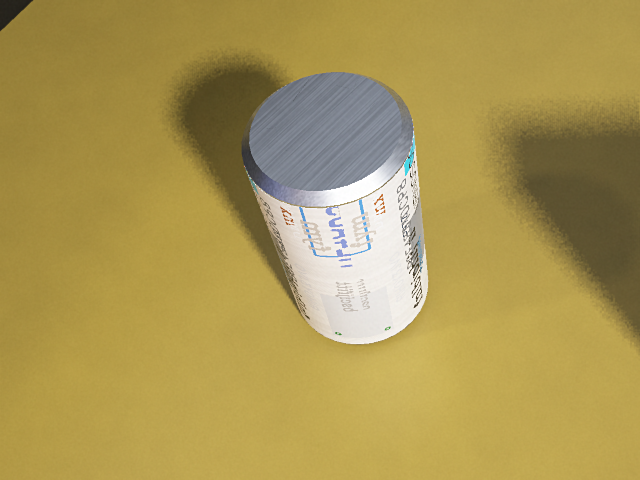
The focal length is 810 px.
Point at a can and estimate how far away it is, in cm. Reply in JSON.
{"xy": [342, 202], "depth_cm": 28.8}
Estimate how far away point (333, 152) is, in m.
0.30
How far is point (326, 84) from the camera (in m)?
0.32
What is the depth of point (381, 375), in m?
0.38
